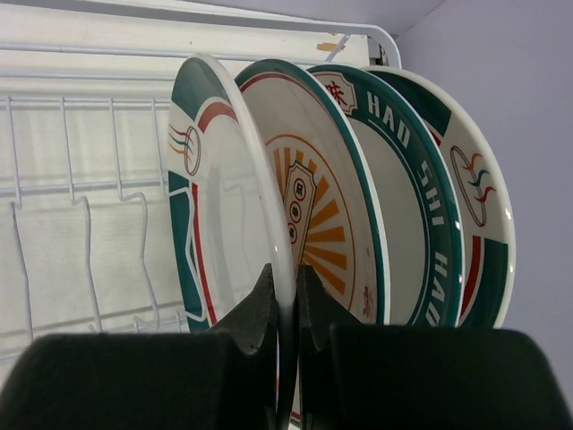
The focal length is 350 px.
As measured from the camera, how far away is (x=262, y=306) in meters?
0.10

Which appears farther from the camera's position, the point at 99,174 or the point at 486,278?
the point at 99,174

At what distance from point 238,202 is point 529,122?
0.24 meters

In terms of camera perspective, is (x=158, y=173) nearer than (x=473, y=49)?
Yes

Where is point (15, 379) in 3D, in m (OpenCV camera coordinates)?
(-0.025, 0.015, 0.032)

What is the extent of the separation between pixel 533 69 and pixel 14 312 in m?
0.42

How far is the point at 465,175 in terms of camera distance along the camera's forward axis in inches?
6.41

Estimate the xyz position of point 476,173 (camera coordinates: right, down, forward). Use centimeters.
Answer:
(8.2, -1.9, 15.4)

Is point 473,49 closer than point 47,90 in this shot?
No

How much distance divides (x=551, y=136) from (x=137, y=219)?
323mm

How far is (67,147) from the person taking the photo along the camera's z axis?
259mm

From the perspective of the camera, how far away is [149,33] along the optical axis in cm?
28.6

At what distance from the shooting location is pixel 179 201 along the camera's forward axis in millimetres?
256

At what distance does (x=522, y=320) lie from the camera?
28.6 cm

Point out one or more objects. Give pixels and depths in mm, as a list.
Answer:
- orange-sunburst plate [322,206]: 162 mm
- purple side wall [528,179]: 276 mm

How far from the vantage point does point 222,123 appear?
0.591 feet

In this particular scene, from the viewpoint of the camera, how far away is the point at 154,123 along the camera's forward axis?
11.21 inches

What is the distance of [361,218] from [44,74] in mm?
263
